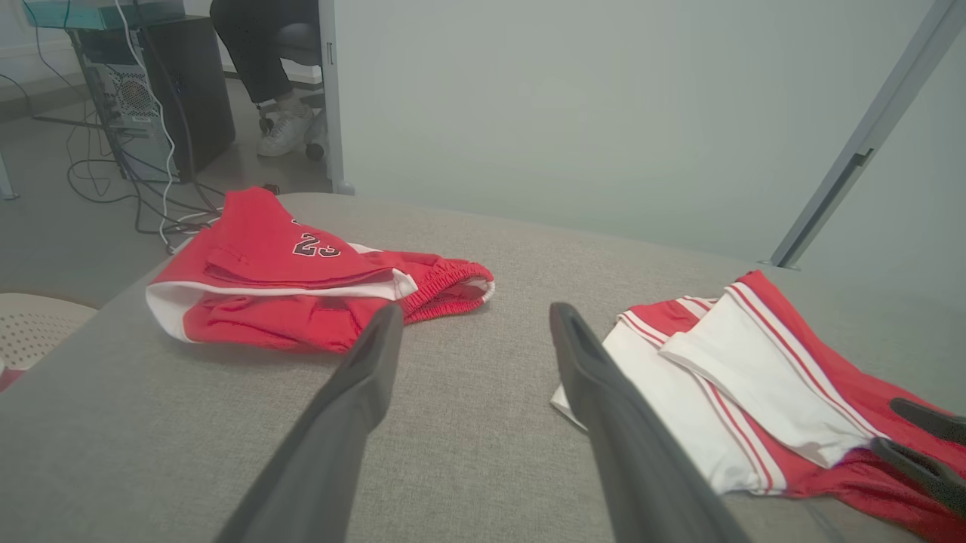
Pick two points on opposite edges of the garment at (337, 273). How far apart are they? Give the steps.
Real span ≈ 23.7 cm
Endpoints: (171, 261), (494, 285)
Span in pixels = √((494 - 171)² + (285 - 261)²) = 324 px
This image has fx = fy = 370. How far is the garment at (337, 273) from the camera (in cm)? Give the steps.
Depth = focal length · real span / span in pixels = 370 · 23.7 / 324 = 27.1 cm
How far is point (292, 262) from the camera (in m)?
0.286
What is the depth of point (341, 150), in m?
0.792
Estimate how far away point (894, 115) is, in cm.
63.2
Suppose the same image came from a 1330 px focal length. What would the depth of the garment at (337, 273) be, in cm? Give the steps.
Depth = focal length · real span / span in pixels = 1330 · 23.7 / 324 = 97.3 cm
